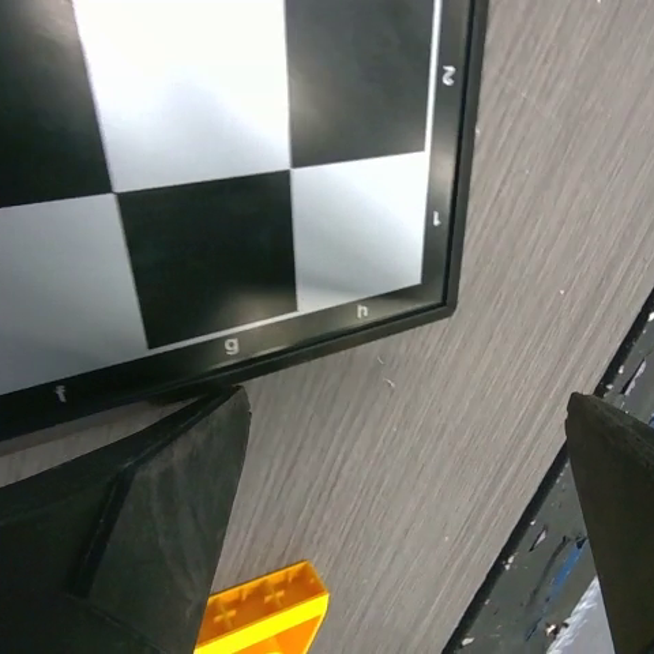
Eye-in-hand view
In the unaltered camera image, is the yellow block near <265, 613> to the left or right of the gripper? left
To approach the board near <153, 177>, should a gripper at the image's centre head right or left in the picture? left
